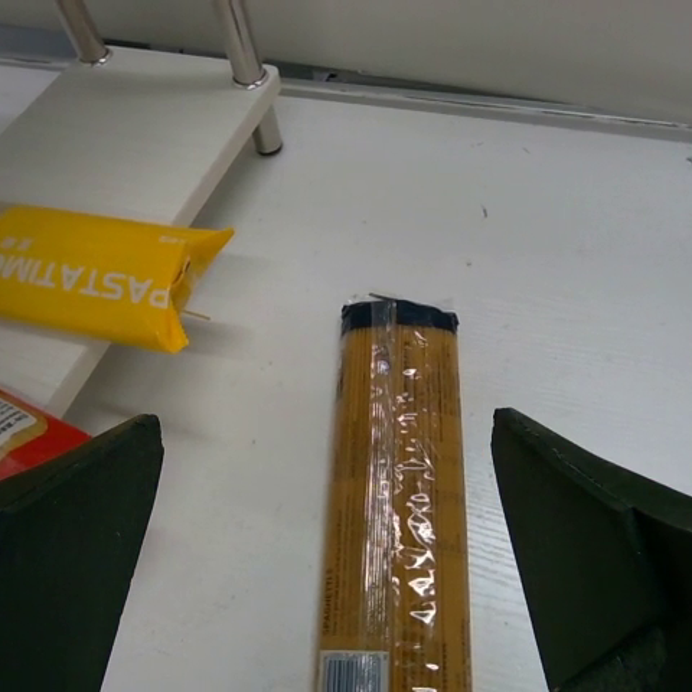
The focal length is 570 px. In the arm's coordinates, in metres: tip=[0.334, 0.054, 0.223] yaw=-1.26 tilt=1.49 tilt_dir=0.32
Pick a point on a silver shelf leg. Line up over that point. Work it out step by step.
Silver shelf leg: at (248, 71)
Where the gripper would land: (369, 583)
Gap right in the picture ≈ -0.078 m
Gap up in the picture ≈ 0.354 m
Picture right, in the arm's axes = (cos(yaw), sin(yaw)) = (cos(-1.26), sin(-1.26)) = (0.306, -0.952)
Picture up, in the arm's axes = (-sin(yaw), cos(yaw)) = (0.952, 0.306)
Move = gap right × picture right + gap up × picture up = -0.078 × (0.306, -0.952) + 0.354 × (0.952, 0.306) = (0.313, 0.183) m
New position = tip + move = (0.334, 0.054) + (0.313, 0.183) = (0.647, 0.237) m
Distance to move = √(0.313² + 0.183²) = 0.363 m
Lined up before the move (within 0.02 m)? 0.363 ≥ 0.02, so no
